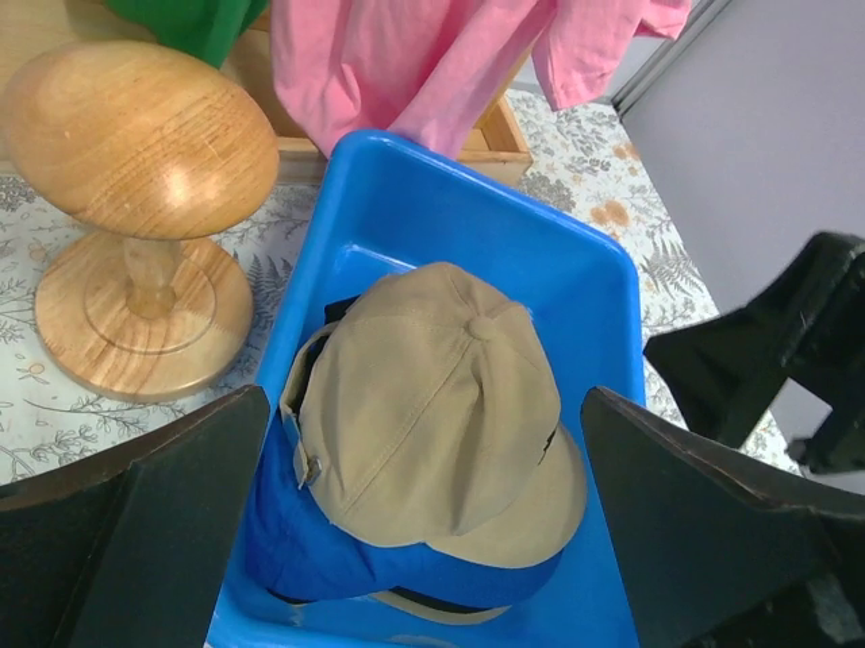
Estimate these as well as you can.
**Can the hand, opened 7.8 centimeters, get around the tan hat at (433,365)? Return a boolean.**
false

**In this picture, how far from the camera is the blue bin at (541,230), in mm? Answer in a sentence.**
The depth of the blue bin at (541,230) is 511 millimeters.

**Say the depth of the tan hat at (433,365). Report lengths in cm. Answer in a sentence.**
The range from the camera to the tan hat at (433,365) is 29.4 centimeters.

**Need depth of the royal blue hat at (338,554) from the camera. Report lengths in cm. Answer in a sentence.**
From the lens, the royal blue hat at (338,554) is about 33.5 centimeters away.

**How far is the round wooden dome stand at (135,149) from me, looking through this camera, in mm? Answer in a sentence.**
The distance from the camera to the round wooden dome stand at (135,149) is 230 millimeters.

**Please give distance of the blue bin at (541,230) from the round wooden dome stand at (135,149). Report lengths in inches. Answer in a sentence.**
The direct distance between the blue bin at (541,230) and the round wooden dome stand at (135,149) works out to 14.4 inches.

